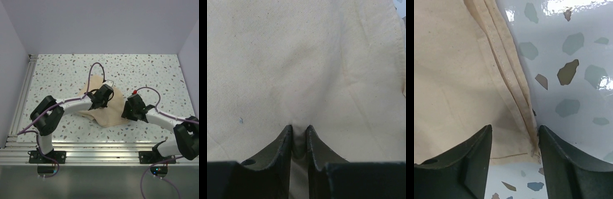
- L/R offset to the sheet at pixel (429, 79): 79mm left.
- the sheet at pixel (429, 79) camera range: 157mm.
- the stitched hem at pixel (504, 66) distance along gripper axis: 29mm.
